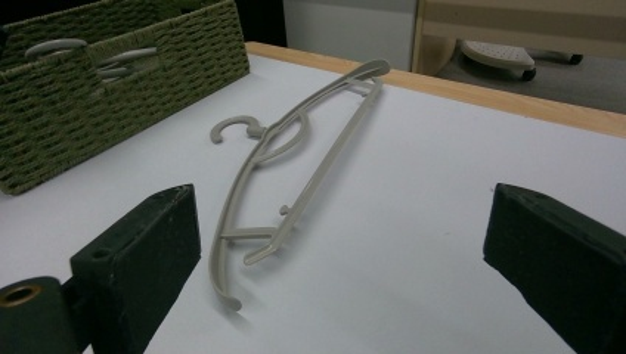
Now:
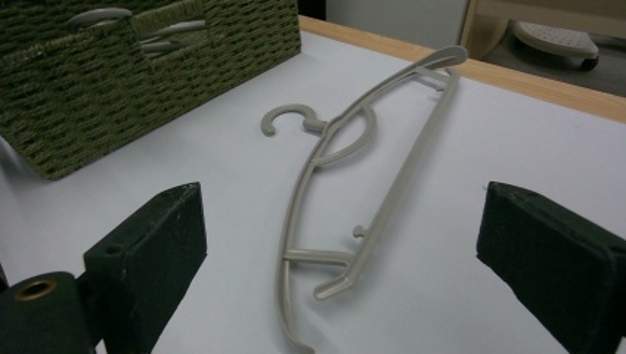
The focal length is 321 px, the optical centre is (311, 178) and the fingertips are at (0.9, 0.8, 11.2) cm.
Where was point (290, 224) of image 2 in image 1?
[228, 211]
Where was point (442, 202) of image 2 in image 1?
[360, 185]
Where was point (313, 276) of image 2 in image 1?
[246, 250]
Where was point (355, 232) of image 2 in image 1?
[281, 210]
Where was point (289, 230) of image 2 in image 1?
[227, 215]
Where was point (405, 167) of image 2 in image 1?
[327, 157]
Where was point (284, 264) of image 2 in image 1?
[220, 241]
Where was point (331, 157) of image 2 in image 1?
[267, 155]
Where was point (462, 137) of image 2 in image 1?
[382, 133]
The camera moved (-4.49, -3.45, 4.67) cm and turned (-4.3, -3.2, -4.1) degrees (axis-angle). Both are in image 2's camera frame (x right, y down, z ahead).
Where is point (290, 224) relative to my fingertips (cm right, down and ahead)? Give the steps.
Same point in image 1: (228, 211)
Lens distortion: small
Without the rotation = (228, 211) rotated by (4.3, 3.2, 4.1) degrees = (246, 181)
Disparity in x = 246 - 290 = -44 px
Pixels from centre = 246 - 311 = -65 px
Depth = (focal length × move right - pixels from centre × move ahead) / disparity = (321 × (-4.49) - (-65) × 4.67) / (-44) = (-1441.29 - (-303.55)) / (-44) = -1137.74 / (-44) = 25.9 cm
Right of the camera = (x - centre x) × depth / focal length = (290 - 311) × 25.9 / 321 = -1.7 cm
Down from the camera = (y - centre y) × depth / focal length = (224 - 178) × 25.9 / 321 = 3.7 cm
Offset = (right, down, depth) - fingertips = (-1.7, 3.7, 25.9) - (0.9, 0.8, 11.2) = (-2.6, 2.9, 14.7) cm
Would closing now pinch that exact spot? no
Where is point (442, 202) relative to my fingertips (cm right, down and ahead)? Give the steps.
Same point in image 1: (360, 185)
Lens distortion: small
Without the rotation = (360, 185) rotated by (4.3, 3.2, 4.1) degrees = (379, 165)
Disparity in x = 379 - 442 = -63 px
Pixels from centre = 379 - 311 = 68 px
Depth = (focal length × move right - pixels from centre × move ahead) / disparity = (321 × (-4.49) - 68 × 4.67) / (-63) = (-1441.29 - 317.56) / (-63) = -1758.85 / (-63) = 27.9 cm
Right of the camera = (x - centre x) × depth / focal length = (442 - 311) × 27.9 / 321 = 11.4 cm
Down from the camera = (y - centre y) × depth / focal length = (202 - 178) × 27.9 / 321 = 2.1 cm
Offset = (right, down, depth) - fingertips = (11.4, 2.1, 27.9) - (0.9, 0.8, 11.2) = (10.5, 1.3, 16.7) cm
Would closing now pinch that exact spot? no
